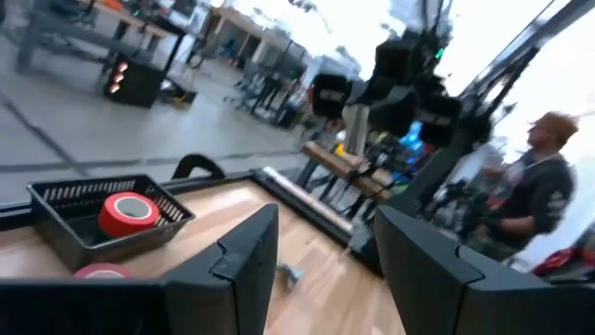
Current distance from fingertips to the black basket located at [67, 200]? In inches, please. A rough figure will do. Answer in a sentence.
Measured from the fingertips, the black basket is 15 inches away.
